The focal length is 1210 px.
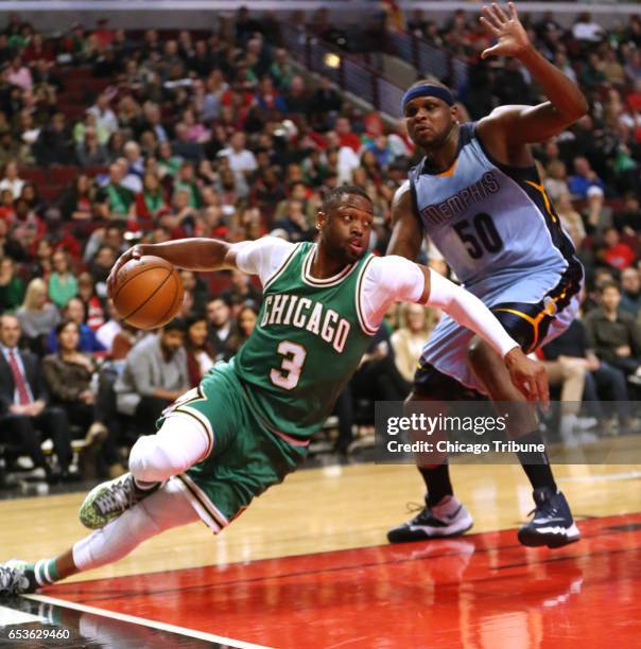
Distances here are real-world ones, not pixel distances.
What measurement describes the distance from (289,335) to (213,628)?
1.10 metres

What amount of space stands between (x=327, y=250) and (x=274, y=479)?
882 millimetres

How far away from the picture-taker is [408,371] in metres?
10.1

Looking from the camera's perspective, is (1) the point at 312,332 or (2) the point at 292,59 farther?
(2) the point at 292,59

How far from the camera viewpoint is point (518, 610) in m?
4.24

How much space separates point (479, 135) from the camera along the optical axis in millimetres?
5363

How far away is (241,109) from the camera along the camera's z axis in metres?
15.9

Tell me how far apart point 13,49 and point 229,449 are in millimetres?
13019

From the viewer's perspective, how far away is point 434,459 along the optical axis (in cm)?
577

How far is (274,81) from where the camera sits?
1733 cm

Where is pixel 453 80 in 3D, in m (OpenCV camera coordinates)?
(2.09, -3.85, 19.00)

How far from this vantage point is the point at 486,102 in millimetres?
16953

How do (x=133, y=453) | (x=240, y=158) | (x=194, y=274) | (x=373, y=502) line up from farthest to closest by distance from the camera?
(x=240, y=158) > (x=194, y=274) > (x=373, y=502) > (x=133, y=453)

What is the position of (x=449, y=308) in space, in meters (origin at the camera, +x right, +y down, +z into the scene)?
(0.48, -0.06, 4.54)

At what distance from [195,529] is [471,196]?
93.6 inches

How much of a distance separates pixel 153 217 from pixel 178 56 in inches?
197

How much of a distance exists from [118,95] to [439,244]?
35.3 feet

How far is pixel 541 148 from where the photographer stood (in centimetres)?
1625

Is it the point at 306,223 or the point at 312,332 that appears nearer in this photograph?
the point at 312,332

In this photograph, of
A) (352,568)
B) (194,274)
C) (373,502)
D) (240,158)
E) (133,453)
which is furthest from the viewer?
(240,158)

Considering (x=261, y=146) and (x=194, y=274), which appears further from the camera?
(x=261, y=146)

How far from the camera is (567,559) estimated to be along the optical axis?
17.0 feet

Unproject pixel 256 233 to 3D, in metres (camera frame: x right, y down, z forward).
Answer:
(-0.62, -0.87, 11.61)
